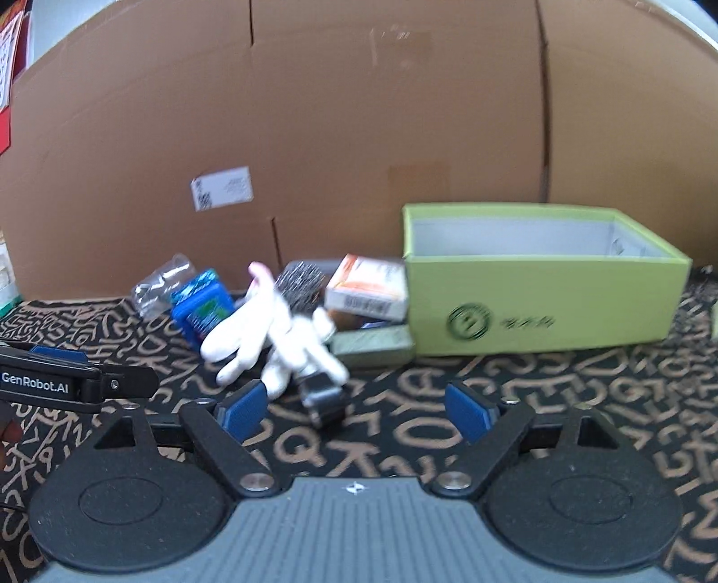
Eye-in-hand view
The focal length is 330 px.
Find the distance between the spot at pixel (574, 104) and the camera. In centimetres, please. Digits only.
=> 29.1
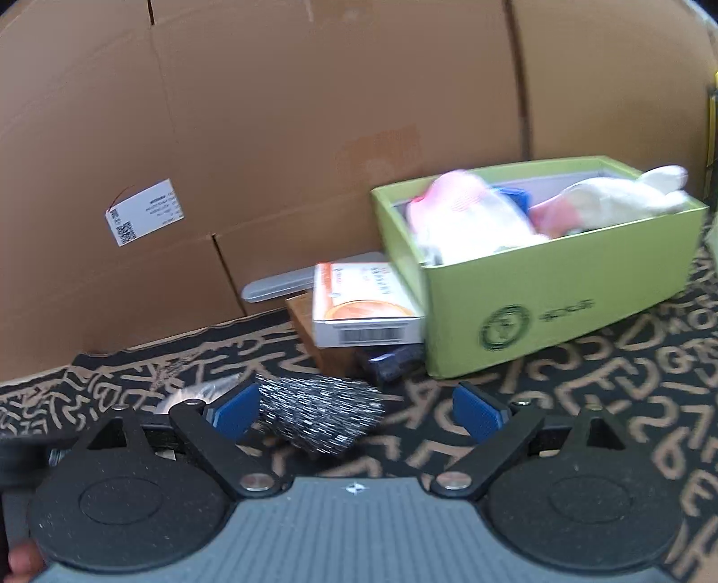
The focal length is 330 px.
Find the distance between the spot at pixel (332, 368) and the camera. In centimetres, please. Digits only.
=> 23.1
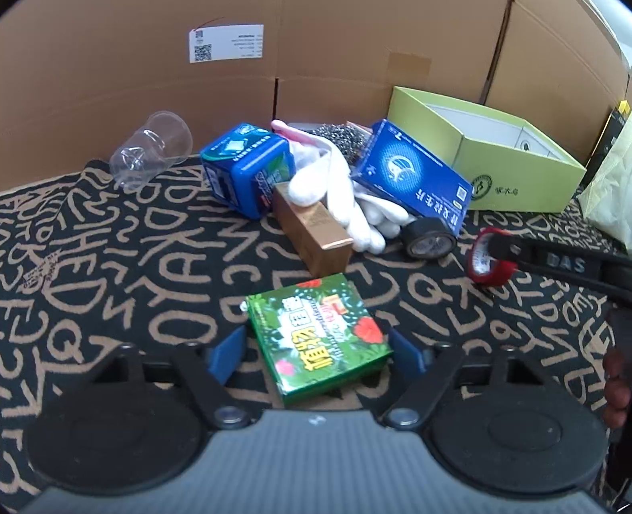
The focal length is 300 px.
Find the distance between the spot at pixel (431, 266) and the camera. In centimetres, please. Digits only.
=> 23.3
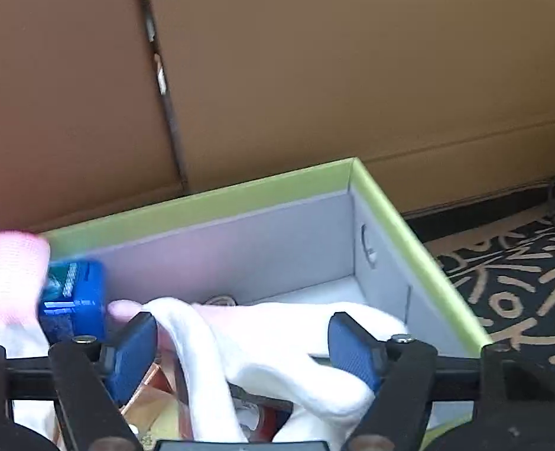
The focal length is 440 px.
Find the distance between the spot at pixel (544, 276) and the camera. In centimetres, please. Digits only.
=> 26.8
